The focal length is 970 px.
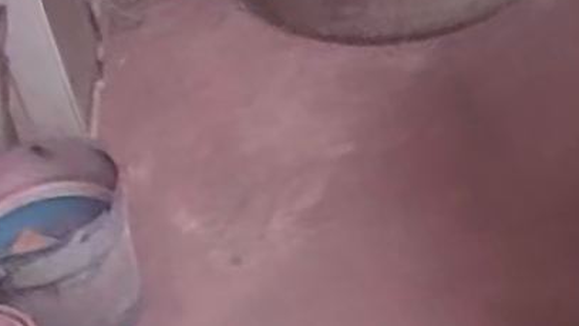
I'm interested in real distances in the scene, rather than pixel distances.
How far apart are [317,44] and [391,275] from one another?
21.70 inches

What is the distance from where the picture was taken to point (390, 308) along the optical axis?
128.5 cm

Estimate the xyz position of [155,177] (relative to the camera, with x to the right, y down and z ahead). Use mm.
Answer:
(-199, 21, 1454)

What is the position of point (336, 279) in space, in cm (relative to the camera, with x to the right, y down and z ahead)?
(6.4, 15.9, 132.3)

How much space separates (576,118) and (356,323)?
0.521 metres

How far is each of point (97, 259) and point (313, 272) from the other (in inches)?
12.39

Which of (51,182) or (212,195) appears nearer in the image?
(51,182)

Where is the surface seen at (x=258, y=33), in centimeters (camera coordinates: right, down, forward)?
(-5.6, -23.0, 172.9)

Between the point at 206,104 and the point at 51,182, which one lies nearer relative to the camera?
the point at 51,182

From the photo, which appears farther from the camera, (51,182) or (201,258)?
(201,258)

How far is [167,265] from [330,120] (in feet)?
1.184

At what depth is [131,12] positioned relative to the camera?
66.75 inches

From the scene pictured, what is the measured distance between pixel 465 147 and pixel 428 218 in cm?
19.1

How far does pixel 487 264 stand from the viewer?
4.255 feet

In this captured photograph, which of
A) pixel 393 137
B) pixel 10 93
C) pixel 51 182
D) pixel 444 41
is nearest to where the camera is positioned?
pixel 51 182

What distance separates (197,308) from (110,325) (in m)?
0.156

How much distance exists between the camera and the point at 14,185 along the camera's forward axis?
4.016 ft

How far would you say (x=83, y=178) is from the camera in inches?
49.35

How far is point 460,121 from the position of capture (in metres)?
1.546

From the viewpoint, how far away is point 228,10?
5.815 feet

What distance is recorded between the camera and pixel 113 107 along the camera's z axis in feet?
5.640

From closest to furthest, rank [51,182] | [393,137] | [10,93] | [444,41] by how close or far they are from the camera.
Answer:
[51,182] → [10,93] → [393,137] → [444,41]

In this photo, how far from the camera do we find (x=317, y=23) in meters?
1.769
